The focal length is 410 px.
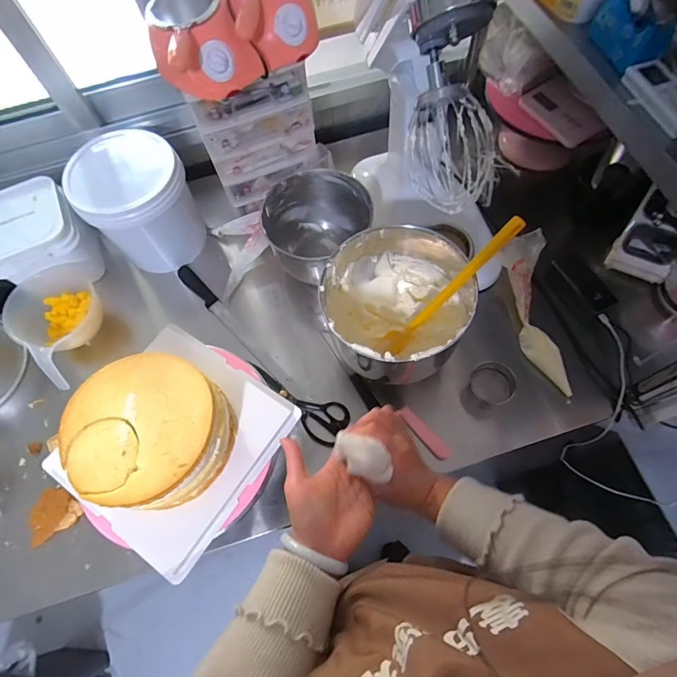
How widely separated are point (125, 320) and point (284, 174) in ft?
1.48

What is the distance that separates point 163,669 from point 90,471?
3.524 ft

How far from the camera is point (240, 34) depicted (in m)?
0.57

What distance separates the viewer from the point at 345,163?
3.341 feet

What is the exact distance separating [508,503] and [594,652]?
8.03 inches

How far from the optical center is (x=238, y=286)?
836 millimetres

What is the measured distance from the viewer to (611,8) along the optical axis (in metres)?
0.58

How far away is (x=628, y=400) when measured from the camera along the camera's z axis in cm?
68.9

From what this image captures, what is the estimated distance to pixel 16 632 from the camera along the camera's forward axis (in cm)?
119.3

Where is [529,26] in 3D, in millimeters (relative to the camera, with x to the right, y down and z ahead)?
(320, -519, 699)

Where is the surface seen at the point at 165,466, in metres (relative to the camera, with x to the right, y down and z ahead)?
(-0.201, 0.150, 0.477)

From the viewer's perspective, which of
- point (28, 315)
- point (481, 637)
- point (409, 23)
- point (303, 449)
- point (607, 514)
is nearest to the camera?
point (481, 637)

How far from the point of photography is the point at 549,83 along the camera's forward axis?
0.76 m

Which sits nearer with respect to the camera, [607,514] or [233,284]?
[233,284]

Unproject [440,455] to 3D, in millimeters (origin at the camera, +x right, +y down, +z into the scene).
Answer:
(171, 195, 672)

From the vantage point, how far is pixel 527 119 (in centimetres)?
82.0

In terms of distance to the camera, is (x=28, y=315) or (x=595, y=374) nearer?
(x=595, y=374)

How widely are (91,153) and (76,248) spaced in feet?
0.57

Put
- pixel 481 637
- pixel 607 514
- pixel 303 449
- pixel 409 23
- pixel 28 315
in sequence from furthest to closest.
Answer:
1. pixel 607 514
2. pixel 28 315
3. pixel 303 449
4. pixel 409 23
5. pixel 481 637

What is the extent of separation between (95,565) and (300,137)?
0.81m

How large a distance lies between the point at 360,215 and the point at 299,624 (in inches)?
26.78

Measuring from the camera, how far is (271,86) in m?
0.69

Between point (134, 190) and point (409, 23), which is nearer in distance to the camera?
point (409, 23)
